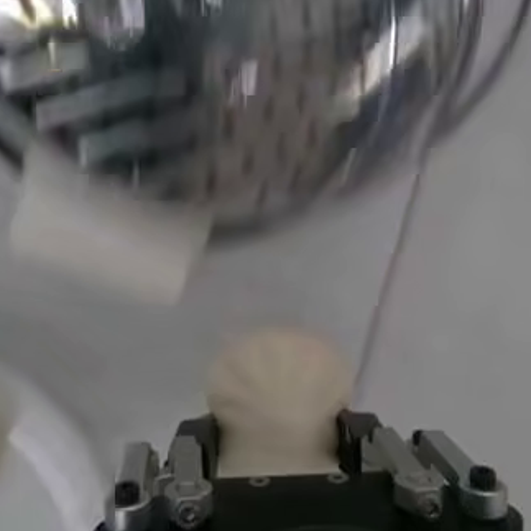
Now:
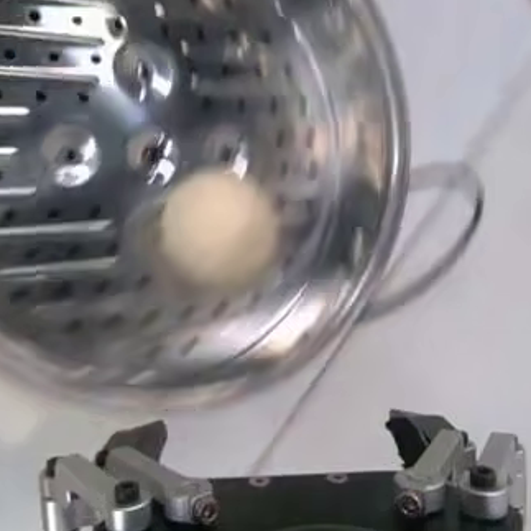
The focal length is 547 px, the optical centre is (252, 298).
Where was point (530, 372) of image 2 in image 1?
out of view
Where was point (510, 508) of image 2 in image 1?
on the gripper
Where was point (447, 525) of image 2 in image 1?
on the gripper
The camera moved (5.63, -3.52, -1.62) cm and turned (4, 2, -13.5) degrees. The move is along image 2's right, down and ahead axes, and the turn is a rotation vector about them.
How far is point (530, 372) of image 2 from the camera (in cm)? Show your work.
Match in image 1: out of view, so can't triangulate
Estimated depth ≈ 66.6 cm
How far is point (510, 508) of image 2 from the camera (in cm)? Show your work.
Match in image 1: it moves with the camera, so can't triangulate
Estimated depth ≈ 14.8 cm
